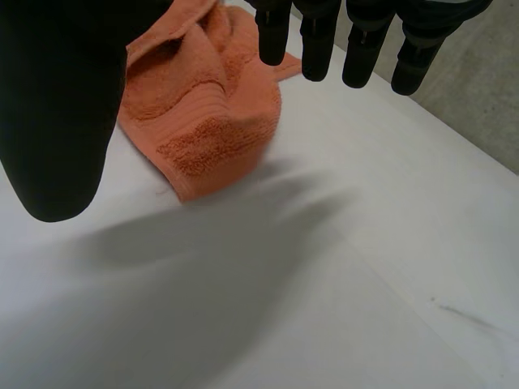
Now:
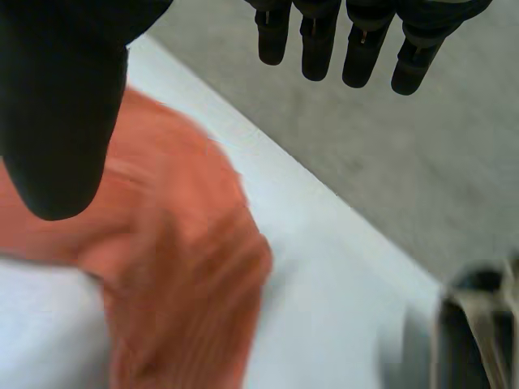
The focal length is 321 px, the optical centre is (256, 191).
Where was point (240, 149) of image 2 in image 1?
[410, 121]
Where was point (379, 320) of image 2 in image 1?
out of view
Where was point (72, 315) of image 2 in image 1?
[364, 285]
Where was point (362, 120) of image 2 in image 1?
out of view
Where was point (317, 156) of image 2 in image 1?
[490, 129]
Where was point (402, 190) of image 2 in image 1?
out of view
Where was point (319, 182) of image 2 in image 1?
[492, 159]
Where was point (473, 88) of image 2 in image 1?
out of view
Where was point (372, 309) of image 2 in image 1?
out of view
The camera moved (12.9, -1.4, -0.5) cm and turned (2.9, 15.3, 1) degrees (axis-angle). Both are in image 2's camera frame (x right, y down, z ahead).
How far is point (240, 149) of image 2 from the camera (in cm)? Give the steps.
Match in image 1: (410, 121)
Lens distortion: small
With the camera's turn undone = (410, 121) rotated by (-2.9, -15.3, -1) degrees = (313, 141)
Disparity in x = 313 − 240 = 73 px
Pixels from centre = 313 − 256 = 57 px
Depth = (focal length × move right − pixels from centre × move ahead) / disparity = (321 × 12.9 − 57 × (-0.5)) / 73 = (4140.9 − (-28.5)) / 73 = 4169.4 / 73 = 57.1 cm
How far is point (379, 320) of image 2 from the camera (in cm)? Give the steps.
Match in image 1: out of view, so can't triangulate
Estimated depth ≈ 38.6 cm
